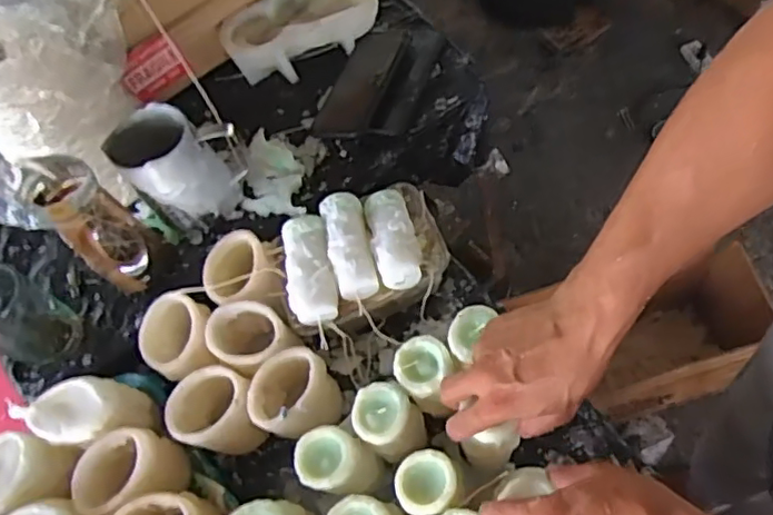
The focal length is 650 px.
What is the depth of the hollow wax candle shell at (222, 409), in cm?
62.2
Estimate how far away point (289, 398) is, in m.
0.580
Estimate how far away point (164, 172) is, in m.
0.618
